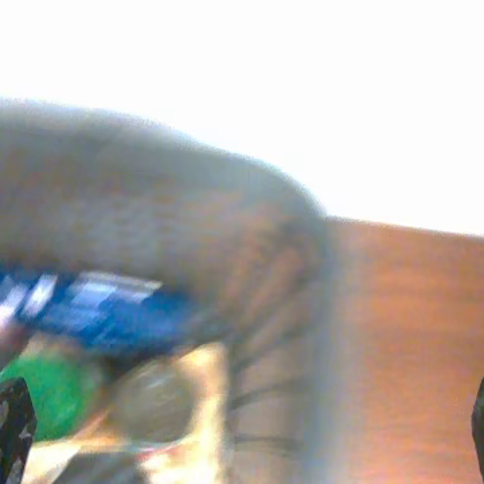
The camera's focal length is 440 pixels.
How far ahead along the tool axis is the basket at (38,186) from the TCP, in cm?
24.1 cm
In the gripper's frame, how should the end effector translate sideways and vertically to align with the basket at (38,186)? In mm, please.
left by 166 mm / down by 27 mm
